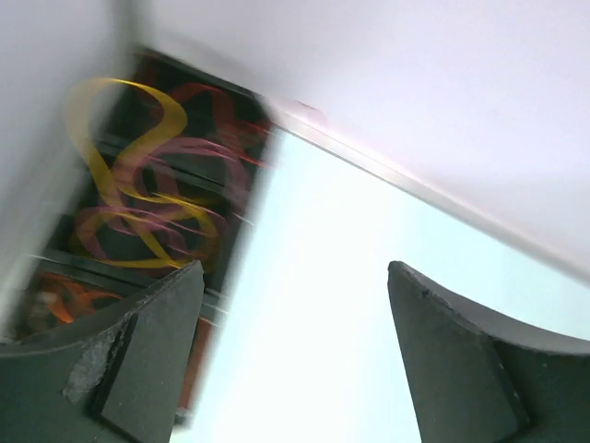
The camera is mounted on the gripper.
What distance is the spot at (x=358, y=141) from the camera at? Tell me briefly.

526 mm.

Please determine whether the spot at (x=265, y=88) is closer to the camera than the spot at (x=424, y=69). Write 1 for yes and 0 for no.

0

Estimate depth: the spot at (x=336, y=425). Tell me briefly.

About 444 mm.

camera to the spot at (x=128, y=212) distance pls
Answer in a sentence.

That's 387 mm.

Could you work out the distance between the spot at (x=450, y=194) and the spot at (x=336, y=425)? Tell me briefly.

~374 mm

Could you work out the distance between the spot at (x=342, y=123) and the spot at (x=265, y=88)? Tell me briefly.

About 114 mm.

